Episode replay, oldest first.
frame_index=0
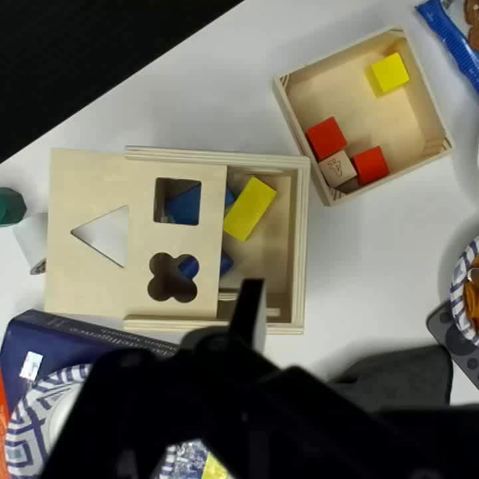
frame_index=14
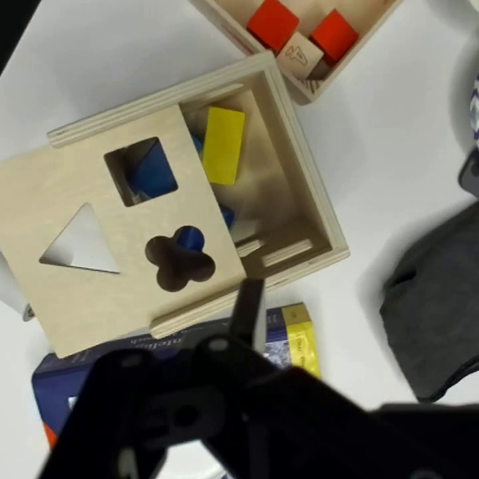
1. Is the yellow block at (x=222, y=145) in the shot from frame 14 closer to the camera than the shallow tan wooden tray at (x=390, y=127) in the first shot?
Yes.
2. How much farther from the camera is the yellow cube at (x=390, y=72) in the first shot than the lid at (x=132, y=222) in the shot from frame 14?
184 millimeters.
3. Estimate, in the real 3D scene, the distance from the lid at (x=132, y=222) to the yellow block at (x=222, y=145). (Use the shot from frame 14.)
About 115 millimeters.
